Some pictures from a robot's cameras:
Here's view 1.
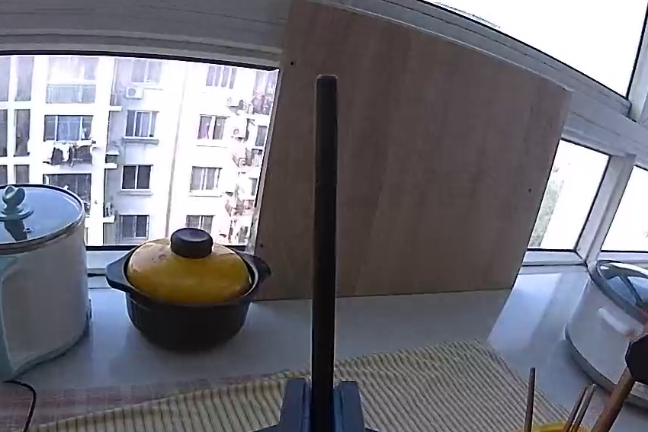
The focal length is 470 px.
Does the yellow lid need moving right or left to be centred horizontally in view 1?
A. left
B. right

B

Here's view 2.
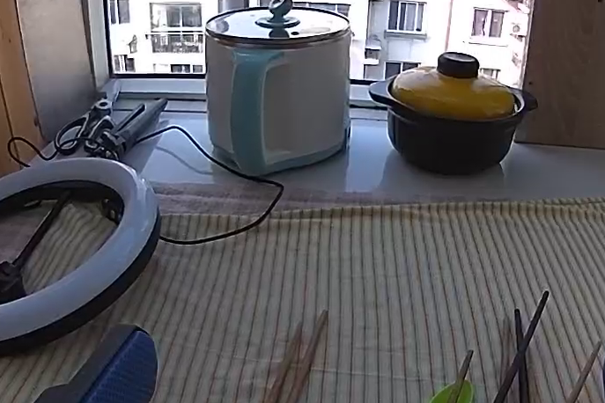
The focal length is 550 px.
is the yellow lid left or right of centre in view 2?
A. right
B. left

A

